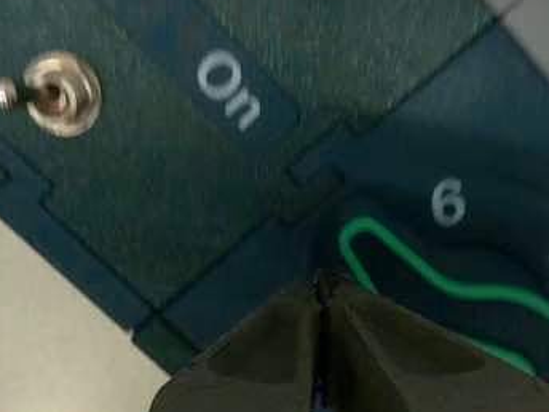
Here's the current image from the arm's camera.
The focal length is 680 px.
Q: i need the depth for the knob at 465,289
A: 6 inches
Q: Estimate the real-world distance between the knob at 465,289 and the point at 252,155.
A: 2 inches
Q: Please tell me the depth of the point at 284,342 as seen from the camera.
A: 4 inches
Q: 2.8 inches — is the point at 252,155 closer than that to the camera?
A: no
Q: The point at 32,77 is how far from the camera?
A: 5 inches
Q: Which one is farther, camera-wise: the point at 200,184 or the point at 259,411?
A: the point at 200,184
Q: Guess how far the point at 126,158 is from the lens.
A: 6 inches
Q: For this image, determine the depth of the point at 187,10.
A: 5 inches
